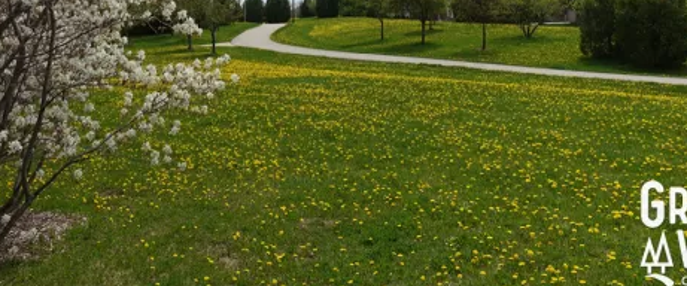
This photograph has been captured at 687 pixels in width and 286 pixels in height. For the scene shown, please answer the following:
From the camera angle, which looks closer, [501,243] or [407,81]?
[501,243]

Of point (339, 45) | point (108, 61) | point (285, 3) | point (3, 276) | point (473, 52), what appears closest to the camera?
point (108, 61)

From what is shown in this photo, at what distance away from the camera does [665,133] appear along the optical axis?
46.8 ft

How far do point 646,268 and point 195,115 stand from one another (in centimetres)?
1218

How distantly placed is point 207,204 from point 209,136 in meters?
5.08

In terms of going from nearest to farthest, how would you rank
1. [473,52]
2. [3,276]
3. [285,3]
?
[3,276], [473,52], [285,3]

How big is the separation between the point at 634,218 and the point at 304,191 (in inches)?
181

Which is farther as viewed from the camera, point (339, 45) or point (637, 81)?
point (339, 45)

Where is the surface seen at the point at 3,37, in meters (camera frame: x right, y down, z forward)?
(-2.43, -0.75, 4.55)

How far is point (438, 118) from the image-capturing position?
16386 millimetres

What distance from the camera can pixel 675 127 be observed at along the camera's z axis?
589 inches

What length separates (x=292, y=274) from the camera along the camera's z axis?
271 inches

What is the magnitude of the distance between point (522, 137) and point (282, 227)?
7.34 m

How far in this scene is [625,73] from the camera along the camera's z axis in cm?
3045

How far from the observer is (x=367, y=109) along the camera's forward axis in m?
17.8

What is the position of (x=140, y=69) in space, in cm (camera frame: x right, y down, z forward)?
(-174, -63, 551)

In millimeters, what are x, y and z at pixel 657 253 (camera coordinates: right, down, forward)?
(3484, 1228, 7255)

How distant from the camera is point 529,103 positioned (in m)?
18.9

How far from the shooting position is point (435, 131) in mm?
14619

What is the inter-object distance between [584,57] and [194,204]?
33228mm

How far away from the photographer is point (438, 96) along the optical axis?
20478 millimetres

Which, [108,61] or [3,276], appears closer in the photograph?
[108,61]

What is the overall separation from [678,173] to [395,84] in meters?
13.6
